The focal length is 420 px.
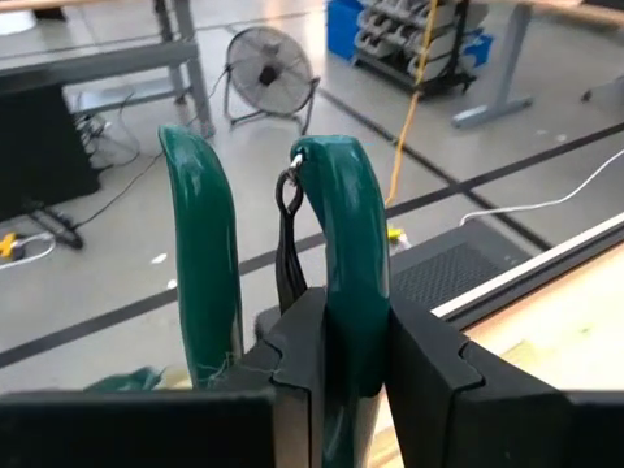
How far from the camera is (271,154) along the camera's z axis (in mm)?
2488

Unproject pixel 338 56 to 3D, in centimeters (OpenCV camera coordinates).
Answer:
(23.8, -157.6, 374.0)

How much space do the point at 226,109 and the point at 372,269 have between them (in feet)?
9.752

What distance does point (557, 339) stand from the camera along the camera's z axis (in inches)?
17.44

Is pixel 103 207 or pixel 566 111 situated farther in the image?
pixel 566 111

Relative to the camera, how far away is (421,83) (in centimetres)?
291.9

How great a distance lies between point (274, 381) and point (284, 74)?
2719 millimetres

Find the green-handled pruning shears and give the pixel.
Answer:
(332,247)

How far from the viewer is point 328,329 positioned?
0.088 meters

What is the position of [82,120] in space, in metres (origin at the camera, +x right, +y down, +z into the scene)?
(-1.340, -0.665, 2.460)

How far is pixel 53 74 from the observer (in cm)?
191.7

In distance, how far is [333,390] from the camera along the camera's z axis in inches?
3.50

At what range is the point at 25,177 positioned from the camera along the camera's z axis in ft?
6.356

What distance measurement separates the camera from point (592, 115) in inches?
110.21

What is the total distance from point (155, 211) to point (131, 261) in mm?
356

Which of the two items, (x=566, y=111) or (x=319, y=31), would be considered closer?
(x=566, y=111)

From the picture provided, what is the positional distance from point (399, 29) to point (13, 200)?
2.632m

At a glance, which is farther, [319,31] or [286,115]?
[319,31]
